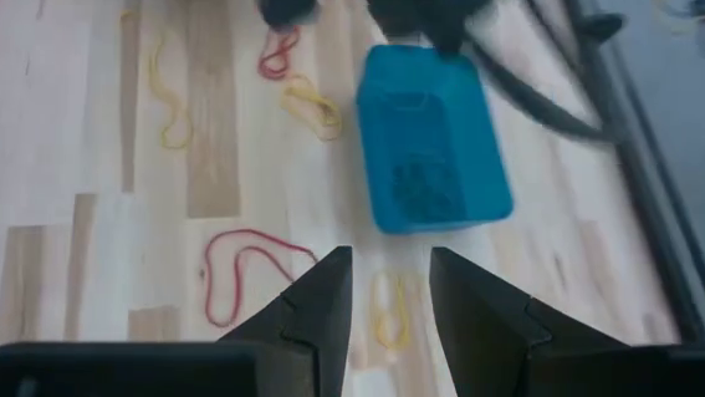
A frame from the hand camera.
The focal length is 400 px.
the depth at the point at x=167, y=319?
Maybe 0.330 m.
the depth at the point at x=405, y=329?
Maybe 0.384 m.
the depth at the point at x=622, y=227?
Maybe 0.502 m.
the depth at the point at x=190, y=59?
Maybe 0.409 m.
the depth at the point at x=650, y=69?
Maybe 2.065 m.
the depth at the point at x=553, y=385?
Maybe 0.053 m.
